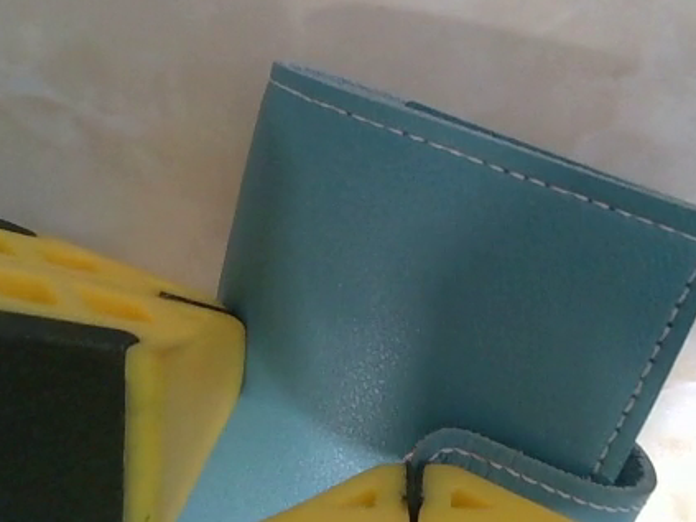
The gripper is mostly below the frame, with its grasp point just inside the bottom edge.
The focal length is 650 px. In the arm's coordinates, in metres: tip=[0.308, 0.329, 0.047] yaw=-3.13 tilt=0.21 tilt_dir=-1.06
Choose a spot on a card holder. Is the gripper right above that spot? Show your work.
Card holder: at (453, 293)
Spot straight below the gripper: (422, 456)
Error right in the image ≈ 0.004 m
Error up in the image ≈ 0.027 m
Image right, in the arm's axes = (cos(yaw), sin(yaw)) = (cos(-3.13), sin(-3.13)) = (-1.000, -0.012)
Image up, in the arm's axes = (-sin(yaw), cos(yaw)) = (0.012, -1.000)
Move = error right · image right + error up · image up = 0.004 · (-1.000, -0.012) + 0.027 · (0.012, -1.000) = (-0.004, -0.027) m
Goal = tip + move = (0.308, 0.329) + (-0.004, -0.027) = (0.304, 0.302) m
Distance to move = √((-0.004)² + (-0.027)²) = 0.027 m
Lined up (within 0.02 m)? 0.027 ≥ 0.02, so no
